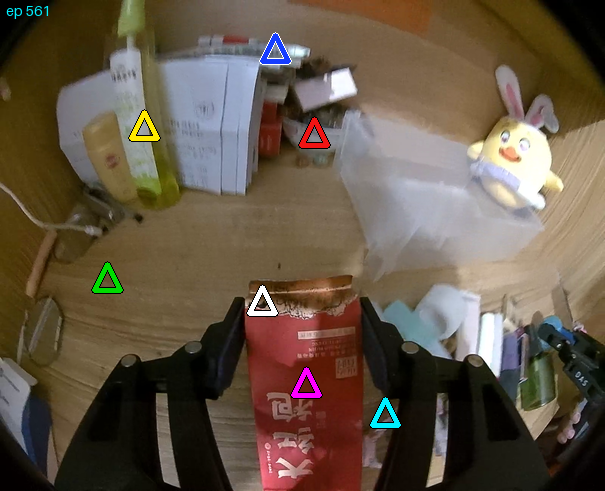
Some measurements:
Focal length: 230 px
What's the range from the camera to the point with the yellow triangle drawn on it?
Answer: 5.3 inches
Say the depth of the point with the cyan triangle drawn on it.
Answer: 4.7 inches
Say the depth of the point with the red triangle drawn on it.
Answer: 9.6 inches
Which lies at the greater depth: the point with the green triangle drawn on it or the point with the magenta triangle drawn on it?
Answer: the point with the green triangle drawn on it
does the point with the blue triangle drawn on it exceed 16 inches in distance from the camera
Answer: no
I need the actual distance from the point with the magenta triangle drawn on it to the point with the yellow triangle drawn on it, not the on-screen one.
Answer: 8.1 inches
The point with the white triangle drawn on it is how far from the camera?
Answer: 3.9 inches
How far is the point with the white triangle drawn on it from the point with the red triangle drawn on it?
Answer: 8.3 inches
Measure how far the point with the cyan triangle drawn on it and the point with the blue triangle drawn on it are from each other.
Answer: 12.5 inches
